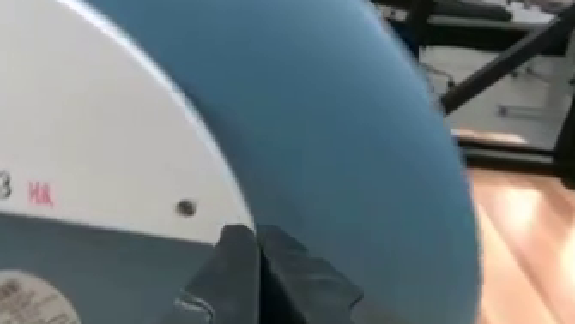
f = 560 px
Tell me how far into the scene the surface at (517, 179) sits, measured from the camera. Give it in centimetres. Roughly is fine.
75 cm
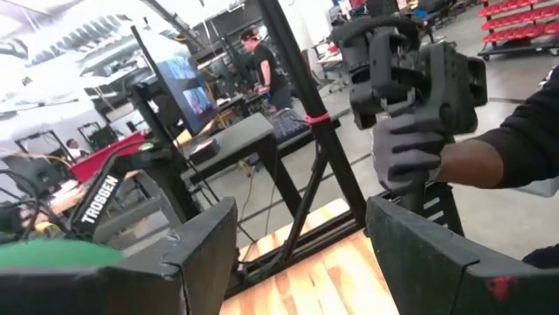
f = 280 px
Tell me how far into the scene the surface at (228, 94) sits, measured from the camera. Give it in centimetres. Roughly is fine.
389 cm
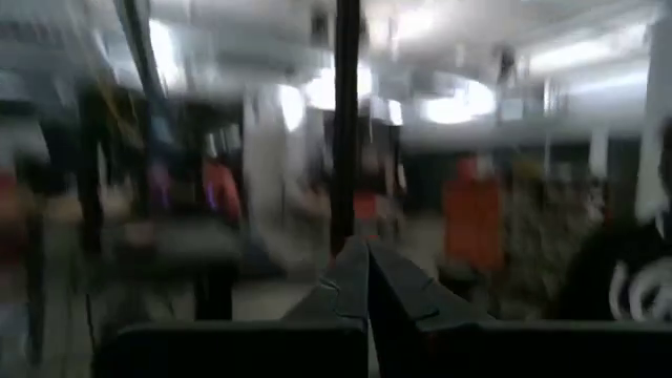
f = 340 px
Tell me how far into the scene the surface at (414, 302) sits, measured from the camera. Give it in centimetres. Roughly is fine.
6 cm
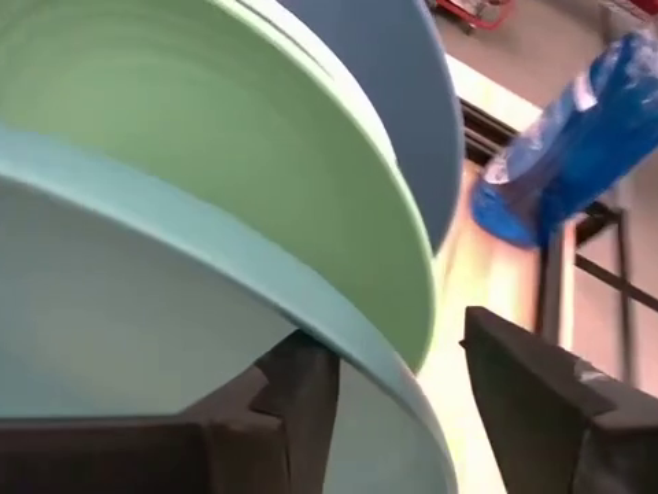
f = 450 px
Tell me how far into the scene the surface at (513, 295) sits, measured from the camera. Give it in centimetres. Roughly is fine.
44 cm
